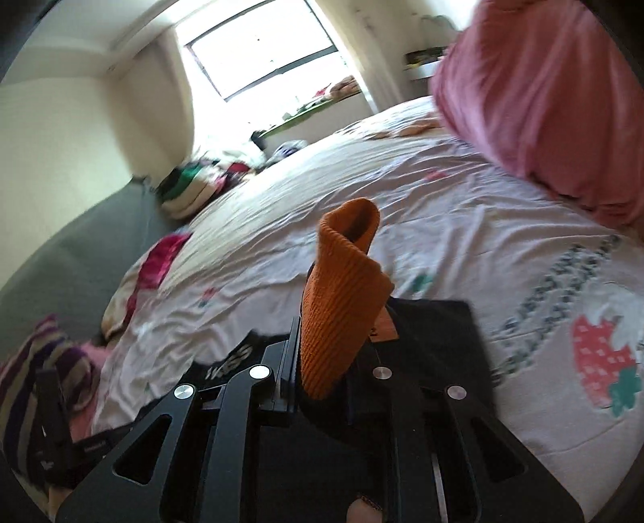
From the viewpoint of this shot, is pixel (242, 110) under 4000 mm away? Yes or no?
Yes.

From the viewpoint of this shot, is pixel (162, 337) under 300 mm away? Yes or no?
No.

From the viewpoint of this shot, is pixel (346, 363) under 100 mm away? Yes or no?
Yes.

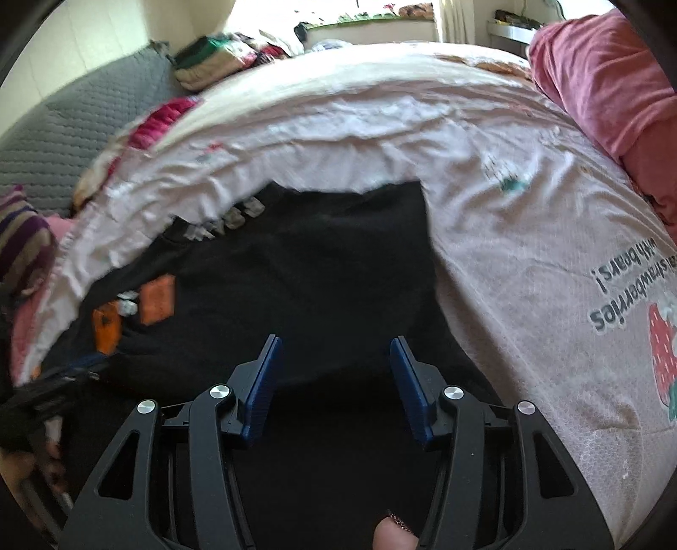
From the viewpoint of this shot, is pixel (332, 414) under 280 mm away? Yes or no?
Yes.

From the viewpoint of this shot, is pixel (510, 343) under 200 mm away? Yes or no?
Yes.

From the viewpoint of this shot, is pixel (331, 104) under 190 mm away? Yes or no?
No.

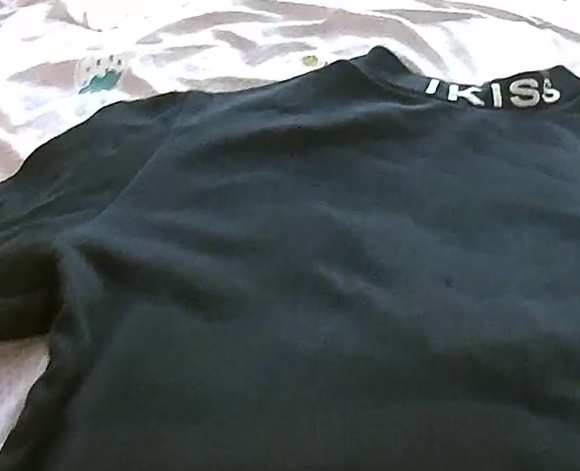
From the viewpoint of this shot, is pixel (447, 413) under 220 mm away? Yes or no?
Yes.

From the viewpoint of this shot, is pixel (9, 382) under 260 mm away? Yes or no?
Yes.

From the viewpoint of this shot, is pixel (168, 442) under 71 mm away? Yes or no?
No.

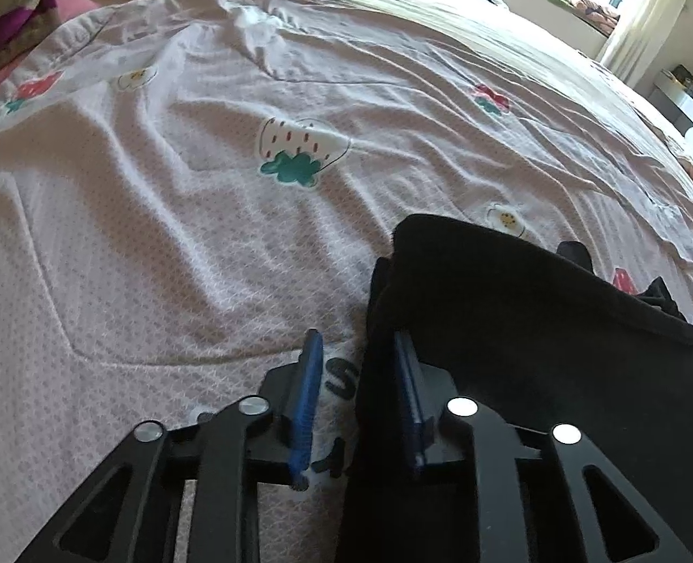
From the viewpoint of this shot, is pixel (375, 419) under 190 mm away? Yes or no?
Yes.

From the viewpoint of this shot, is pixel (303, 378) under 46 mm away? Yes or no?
No.

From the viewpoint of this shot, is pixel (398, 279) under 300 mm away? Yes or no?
Yes.

